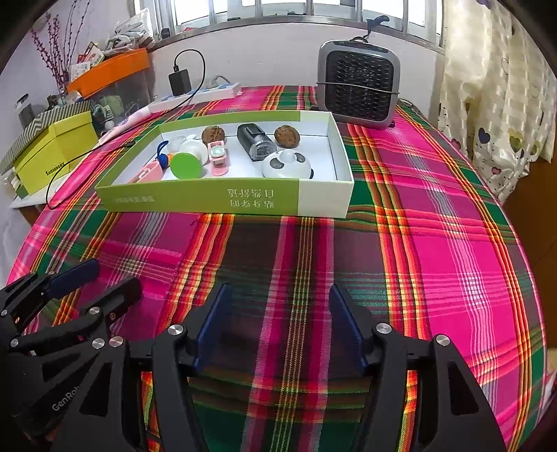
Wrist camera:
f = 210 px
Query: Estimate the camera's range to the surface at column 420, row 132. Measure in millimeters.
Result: 284 mm
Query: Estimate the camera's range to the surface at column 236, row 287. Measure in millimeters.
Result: 130 mm
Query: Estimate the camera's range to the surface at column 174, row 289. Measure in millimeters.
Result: 129 mm
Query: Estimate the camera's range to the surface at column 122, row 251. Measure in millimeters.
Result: 151 mm
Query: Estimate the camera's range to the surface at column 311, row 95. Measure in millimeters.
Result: 398 mm
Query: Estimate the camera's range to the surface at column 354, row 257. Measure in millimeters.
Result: 139 mm
